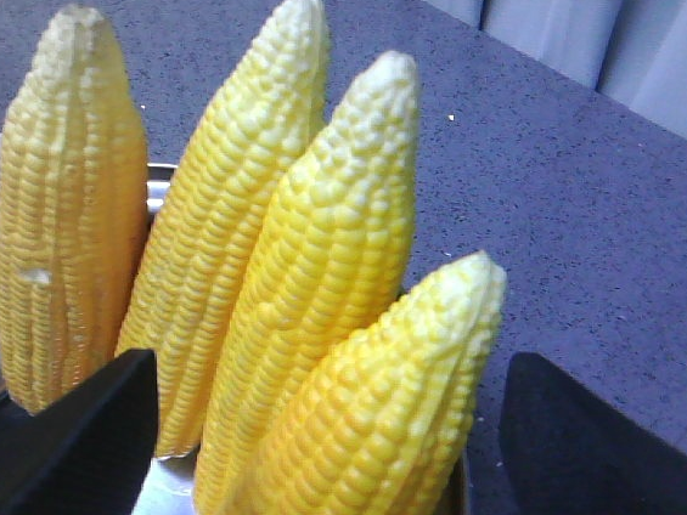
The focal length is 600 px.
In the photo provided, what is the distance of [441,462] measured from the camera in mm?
125

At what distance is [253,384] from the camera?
0.573ft

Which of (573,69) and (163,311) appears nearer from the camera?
(163,311)

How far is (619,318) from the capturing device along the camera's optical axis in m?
0.365

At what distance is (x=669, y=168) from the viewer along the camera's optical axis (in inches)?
17.43

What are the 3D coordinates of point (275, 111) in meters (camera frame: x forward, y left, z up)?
(0.160, 0.018, 0.039)

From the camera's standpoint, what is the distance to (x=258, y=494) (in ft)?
0.436

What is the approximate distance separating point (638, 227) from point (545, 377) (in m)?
0.347

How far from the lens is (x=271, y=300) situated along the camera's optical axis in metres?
0.161

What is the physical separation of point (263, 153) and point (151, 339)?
8.1cm

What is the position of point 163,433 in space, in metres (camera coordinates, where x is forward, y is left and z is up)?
(0.227, 0.067, -0.066)

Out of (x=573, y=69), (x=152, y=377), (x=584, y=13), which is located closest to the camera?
(x=152, y=377)

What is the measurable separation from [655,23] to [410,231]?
0.371 metres

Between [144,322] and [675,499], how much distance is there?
169 millimetres

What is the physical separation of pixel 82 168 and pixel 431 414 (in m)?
0.121

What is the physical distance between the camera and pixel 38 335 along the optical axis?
0.707 feet

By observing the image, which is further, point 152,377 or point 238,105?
point 238,105

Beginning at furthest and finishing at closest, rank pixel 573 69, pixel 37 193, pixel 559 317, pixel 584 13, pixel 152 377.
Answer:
pixel 573 69
pixel 584 13
pixel 559 317
pixel 37 193
pixel 152 377

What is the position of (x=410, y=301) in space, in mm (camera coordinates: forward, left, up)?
(124, -14, -9)

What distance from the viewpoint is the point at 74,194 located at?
178 mm

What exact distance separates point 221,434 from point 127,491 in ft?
0.303

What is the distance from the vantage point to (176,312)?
19.4 centimetres
